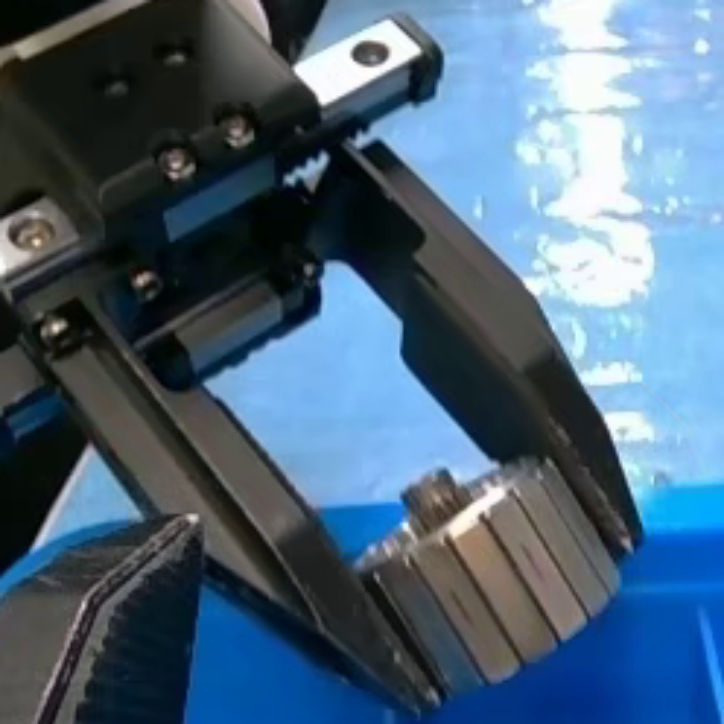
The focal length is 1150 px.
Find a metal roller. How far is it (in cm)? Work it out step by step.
Position in the image: (497, 567)
Endpoints: (398, 626), (575, 502)
Size in pixels = √((575 − 398)² + (626 − 502)²) = 216 px
Physical size ≈ 2.9 cm
Distance = focal length × physical size ÷ size in pixels = 1150 × 2.9 ÷ 216 = 15.4 cm
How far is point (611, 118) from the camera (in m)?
0.507
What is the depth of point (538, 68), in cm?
57.4
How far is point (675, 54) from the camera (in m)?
0.570
